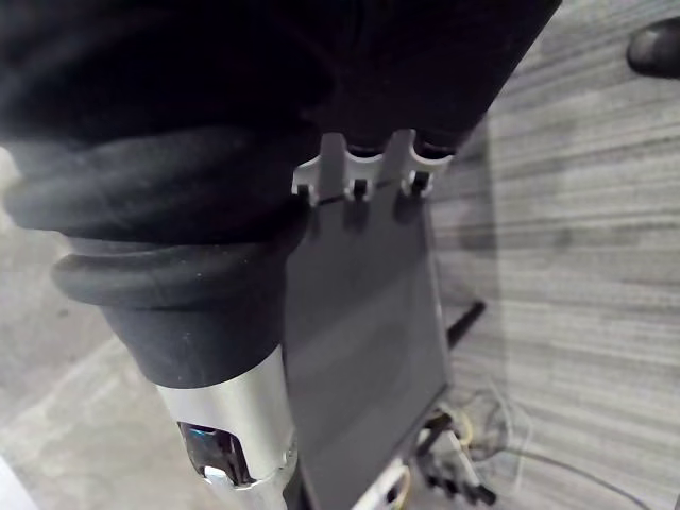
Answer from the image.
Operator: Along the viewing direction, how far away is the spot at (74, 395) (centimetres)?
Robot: 23 centimetres
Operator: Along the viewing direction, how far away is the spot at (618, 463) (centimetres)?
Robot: 65 centimetres
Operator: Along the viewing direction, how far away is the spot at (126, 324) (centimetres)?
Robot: 6 centimetres
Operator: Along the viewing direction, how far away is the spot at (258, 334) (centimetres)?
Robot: 7 centimetres
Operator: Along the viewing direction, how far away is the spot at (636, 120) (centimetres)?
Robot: 44 centimetres
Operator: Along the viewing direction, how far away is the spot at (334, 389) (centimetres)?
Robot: 41 centimetres
